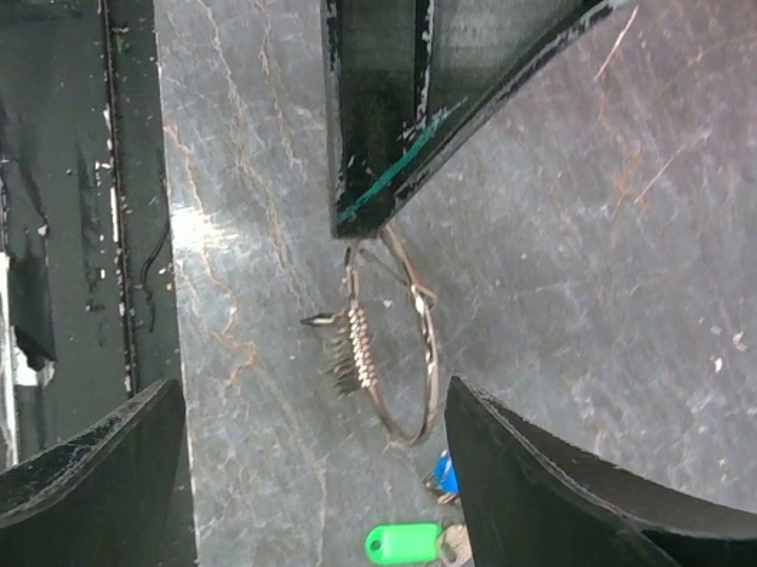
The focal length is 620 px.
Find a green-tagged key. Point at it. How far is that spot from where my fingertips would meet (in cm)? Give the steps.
Where the fingertips would meet: at (313, 394), depth ≈ 14.9 cm
Green-tagged key: at (402, 544), depth ≈ 35.2 cm
Ahead = object depth - fingertip depth = 35.2 - 14.9 = 20.3 cm
Right of the fingertips ≈ 4.8 cm
Down from the fingertips ≈ 11.1 cm
Distance = √(ahead² + right² + down²) = √(20.3² + 4.8² + 11.1²) = 23.6 cm
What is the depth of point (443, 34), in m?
0.143
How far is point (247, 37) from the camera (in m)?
0.375
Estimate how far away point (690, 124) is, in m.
0.428
